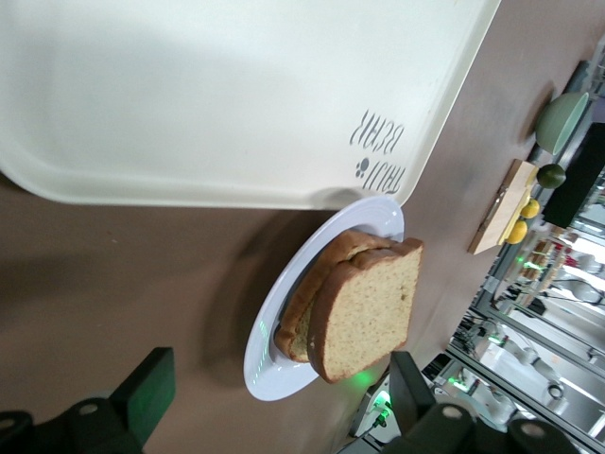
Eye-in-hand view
In this picture, how far from the camera is the plate at <274, 374>? Answer: 13.1 inches
For the plate at <274, 374>, what's the left/right correction for the gripper? Answer: 0.7 inches to the left
Figure out if the end effector must move up or down in its own image frame to point at the plate at <274, 374>. Answer: down
